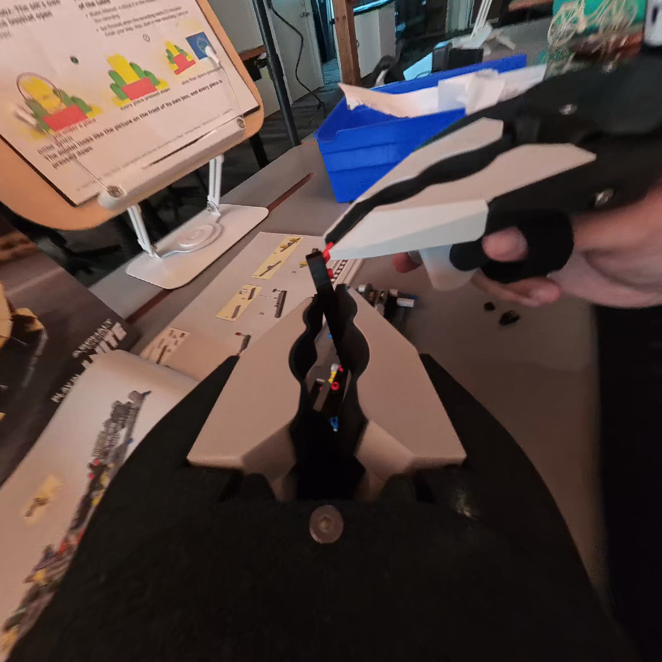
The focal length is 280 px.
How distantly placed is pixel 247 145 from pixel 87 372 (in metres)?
3.950

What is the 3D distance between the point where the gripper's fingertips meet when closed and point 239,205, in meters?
0.493

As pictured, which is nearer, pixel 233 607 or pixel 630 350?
pixel 233 607

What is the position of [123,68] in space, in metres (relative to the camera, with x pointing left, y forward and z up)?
(0.227, 0.304, 0.287)

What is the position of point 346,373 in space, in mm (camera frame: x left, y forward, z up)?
(-12, 208, -32)

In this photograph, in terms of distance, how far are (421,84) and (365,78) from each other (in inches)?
9.74

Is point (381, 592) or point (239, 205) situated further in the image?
point (239, 205)

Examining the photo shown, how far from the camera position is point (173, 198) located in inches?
88.63

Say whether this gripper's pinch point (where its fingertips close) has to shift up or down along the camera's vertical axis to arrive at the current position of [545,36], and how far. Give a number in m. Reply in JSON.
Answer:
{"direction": "up", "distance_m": 0.953}

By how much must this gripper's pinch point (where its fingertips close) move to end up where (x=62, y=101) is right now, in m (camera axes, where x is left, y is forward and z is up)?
(0.265, 0.122, 0.212)

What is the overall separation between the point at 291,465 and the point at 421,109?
1.438 ft

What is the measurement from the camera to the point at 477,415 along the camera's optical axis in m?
0.075

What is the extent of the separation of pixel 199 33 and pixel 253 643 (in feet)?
1.800

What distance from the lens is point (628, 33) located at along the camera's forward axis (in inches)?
25.09

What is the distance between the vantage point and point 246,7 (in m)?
3.524

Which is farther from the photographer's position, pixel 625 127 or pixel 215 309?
pixel 215 309

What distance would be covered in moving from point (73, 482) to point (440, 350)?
32.1cm

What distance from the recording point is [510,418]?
0.640ft

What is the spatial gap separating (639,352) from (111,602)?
0.280m

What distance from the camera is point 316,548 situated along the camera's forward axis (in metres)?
0.047

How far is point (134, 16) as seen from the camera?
1.012 ft

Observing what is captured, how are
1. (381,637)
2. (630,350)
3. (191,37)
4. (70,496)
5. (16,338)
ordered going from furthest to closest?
1. (191,37)
2. (16,338)
3. (70,496)
4. (630,350)
5. (381,637)

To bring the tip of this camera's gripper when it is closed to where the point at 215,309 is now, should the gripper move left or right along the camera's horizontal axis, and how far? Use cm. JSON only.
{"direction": "left", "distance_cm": 14.1}

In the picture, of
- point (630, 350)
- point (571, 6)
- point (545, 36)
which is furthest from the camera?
point (545, 36)

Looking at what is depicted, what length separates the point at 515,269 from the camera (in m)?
0.125

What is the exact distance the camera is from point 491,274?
0.138m

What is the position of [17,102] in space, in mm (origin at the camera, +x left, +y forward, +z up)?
(288, 255, 210)
